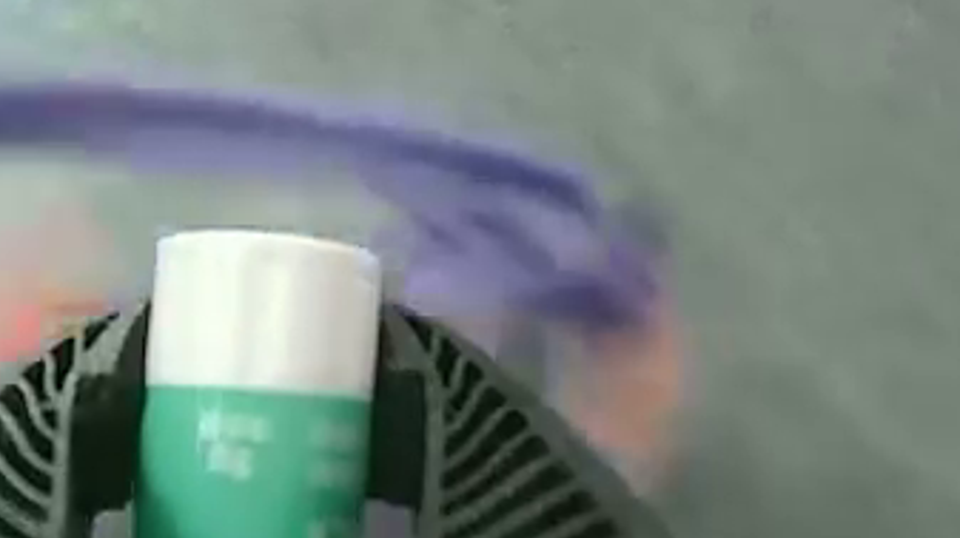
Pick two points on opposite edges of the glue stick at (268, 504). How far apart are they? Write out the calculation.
Actual size ≈ 2.1 cm
Edge pixels: (135, 499), (363, 509)
Apparent size = √((363 − 135)² + (509 − 499)²) = 228 px
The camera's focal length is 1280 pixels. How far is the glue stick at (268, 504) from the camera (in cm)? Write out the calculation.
Depth = focal length × actual size / apparent size = 1280 × 2.1 / 228 = 11.8 cm
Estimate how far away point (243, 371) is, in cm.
11.3
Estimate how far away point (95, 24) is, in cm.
47.0
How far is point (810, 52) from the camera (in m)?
0.423
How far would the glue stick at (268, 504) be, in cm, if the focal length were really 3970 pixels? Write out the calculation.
Depth = focal length × actual size / apparent size = 3970 × 2.1 / 228 = 36.6 cm
